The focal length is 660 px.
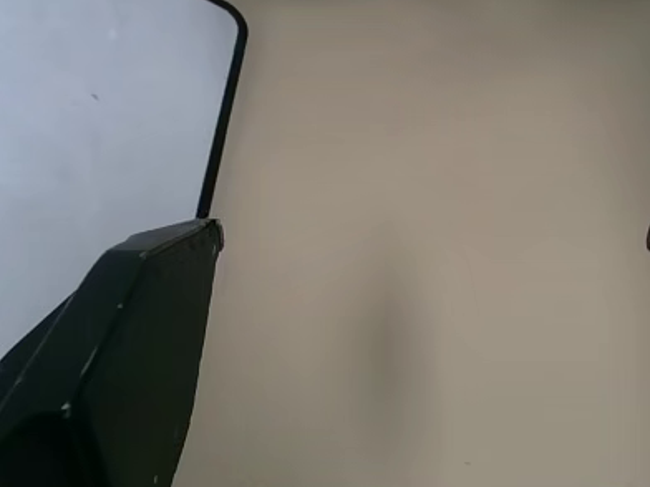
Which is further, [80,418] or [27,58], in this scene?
[27,58]

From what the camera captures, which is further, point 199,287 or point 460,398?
point 460,398

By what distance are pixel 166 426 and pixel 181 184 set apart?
16.1 centimetres

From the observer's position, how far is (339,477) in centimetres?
19.7

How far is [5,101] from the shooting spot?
208 mm

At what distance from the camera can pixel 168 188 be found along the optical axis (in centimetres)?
23.0

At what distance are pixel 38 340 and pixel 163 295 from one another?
0.015 m

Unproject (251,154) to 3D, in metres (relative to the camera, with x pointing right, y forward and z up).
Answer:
(-0.029, 0.258, 0.035)

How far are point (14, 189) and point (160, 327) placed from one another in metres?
0.143

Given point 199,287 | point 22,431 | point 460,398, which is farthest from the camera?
point 460,398

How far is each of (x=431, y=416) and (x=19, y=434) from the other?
0.159 metres

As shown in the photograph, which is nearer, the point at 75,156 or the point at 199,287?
the point at 199,287

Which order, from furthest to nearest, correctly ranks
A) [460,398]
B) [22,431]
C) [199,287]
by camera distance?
[460,398], [199,287], [22,431]

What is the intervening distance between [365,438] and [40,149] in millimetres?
133

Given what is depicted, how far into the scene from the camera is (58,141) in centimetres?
21.3

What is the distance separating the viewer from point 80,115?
221 millimetres

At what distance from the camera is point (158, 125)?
23.7 cm

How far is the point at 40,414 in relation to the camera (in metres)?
0.061

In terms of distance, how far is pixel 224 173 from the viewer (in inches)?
10.01

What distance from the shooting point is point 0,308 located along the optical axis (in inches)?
7.25

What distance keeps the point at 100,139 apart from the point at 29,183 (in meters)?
0.029

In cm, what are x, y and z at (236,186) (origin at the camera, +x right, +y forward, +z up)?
(-3.3, 25.1, 2.2)

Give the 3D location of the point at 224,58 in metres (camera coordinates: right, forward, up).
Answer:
(-0.041, 0.266, 0.076)
